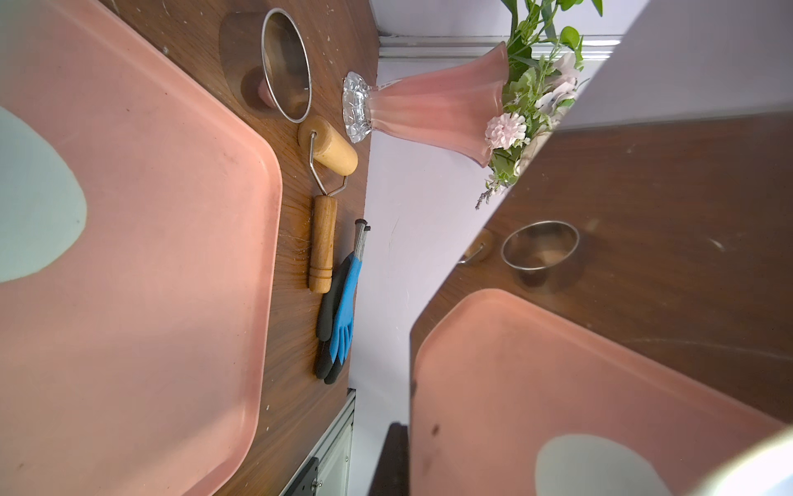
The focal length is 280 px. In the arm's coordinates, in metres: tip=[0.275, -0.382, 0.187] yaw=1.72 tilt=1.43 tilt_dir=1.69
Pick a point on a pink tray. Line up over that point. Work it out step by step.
Pink tray: at (133, 329)
Going straight down, the gripper lands at: (8, 369)
Offset right in the image: about 0.044 m
Offset up in the image: about -0.018 m, ignoring height (the point only appears above the landing spot because of the viewpoint)
Image right, in the arm's axes = (cos(yaw), sin(yaw)) = (cos(1.72), sin(1.72)) = (-0.149, 0.989)
Image up, in the arm's axes = (-sin(yaw), cos(yaw)) = (-0.989, -0.149)
Move = offset right * image right + offset up * image up = 0.044 * (-0.149, 0.989) + (-0.018) * (-0.989, -0.149) = (0.011, 0.046) m
Target = tip + move = (0.275, -0.382) + (0.011, 0.046) = (0.286, -0.336) m
Length of the move = sqrt(0.011^2 + 0.046^2) = 0.047 m
Lined up to begin with (within 0.02 m)? 0.047 >= 0.02, so no
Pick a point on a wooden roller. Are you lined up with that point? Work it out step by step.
Wooden roller: at (334, 153)
Going straight down, the gripper lands at: (8, 369)
Offset right in the image: about 0.272 m
Offset up in the image: about 0.042 m
Image right, in the arm's axes = (cos(yaw), sin(yaw)) = (cos(1.72), sin(1.72)) = (-0.149, 0.989)
Image up, in the arm's axes = (-sin(yaw), cos(yaw)) = (-0.989, -0.149)
Move = offset right * image right + offset up * image up = 0.272 * (-0.149, 0.989) + 0.042 * (-0.989, -0.149) = (-0.082, 0.263) m
Target = tip + move = (0.275, -0.382) + (-0.082, 0.263) = (0.193, -0.119) m
Length of the move = sqrt((-0.082)^2 + 0.263^2) = 0.275 m
Lined up (within 0.02 m)? 0.275 >= 0.02, so no
